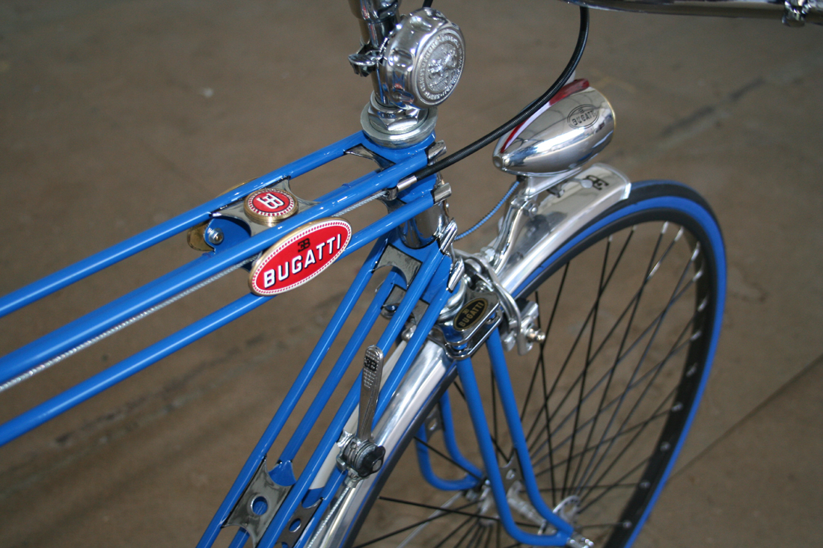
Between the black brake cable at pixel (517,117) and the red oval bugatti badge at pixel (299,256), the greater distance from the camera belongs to the black brake cable.
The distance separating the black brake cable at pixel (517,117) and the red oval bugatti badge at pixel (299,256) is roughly 0.22 metres.
